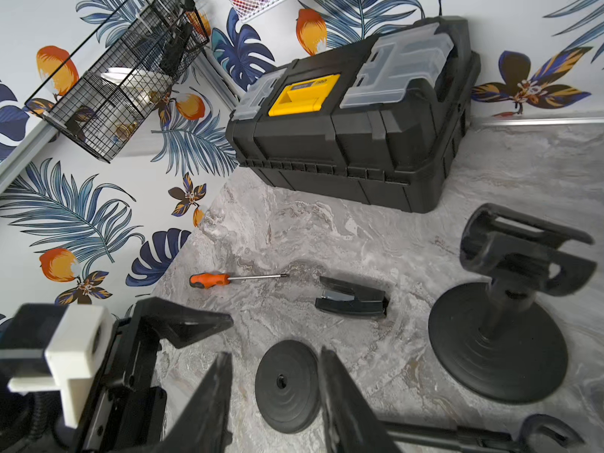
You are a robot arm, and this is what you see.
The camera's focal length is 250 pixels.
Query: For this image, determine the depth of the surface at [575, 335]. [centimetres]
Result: It's roughly 28.1 centimetres from the lens.
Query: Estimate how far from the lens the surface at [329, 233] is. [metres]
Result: The surface at [329, 233] sits about 0.488 metres away.
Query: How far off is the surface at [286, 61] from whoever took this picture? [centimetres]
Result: It's 57.8 centimetres away.
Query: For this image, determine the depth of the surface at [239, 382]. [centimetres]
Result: The camera is 42.3 centimetres from the surface at [239, 382].
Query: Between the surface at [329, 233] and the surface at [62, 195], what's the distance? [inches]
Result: They're about 24.5 inches apart.
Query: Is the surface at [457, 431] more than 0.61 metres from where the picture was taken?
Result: no
